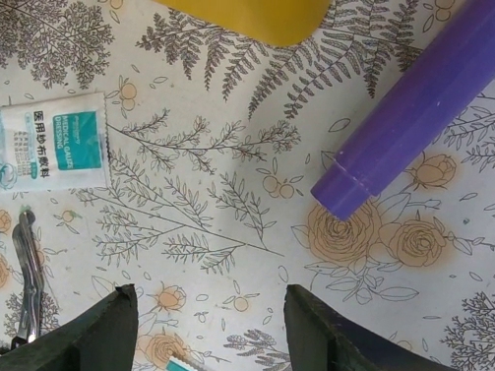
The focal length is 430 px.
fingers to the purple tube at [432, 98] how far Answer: 139 millimeters.
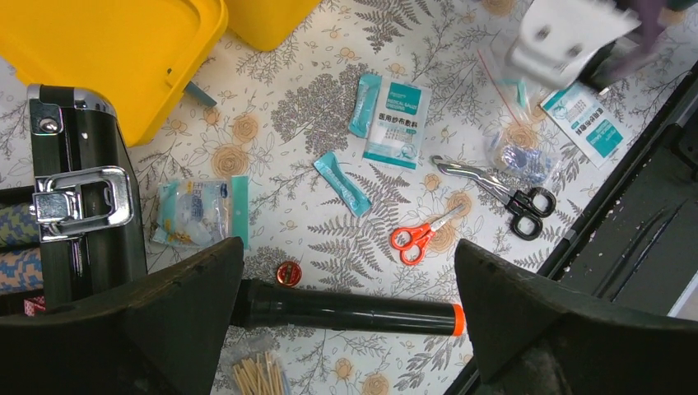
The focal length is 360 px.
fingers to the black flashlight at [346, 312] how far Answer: 213 millimeters.
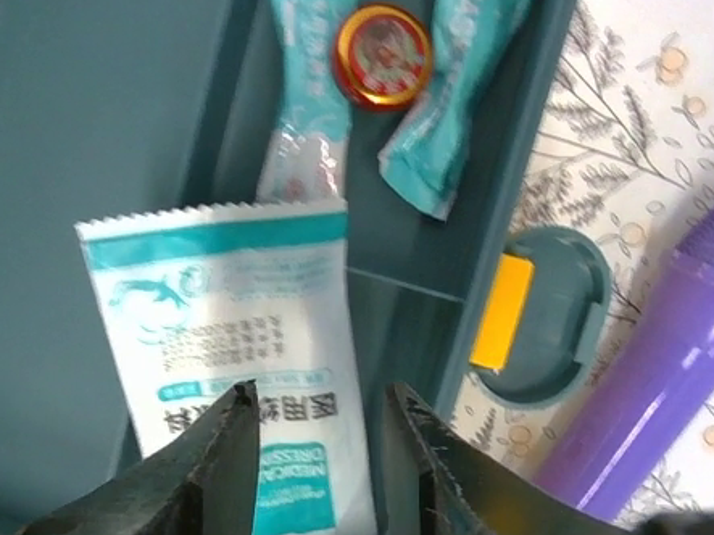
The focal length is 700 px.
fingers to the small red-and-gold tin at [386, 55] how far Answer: 88 millimeters.
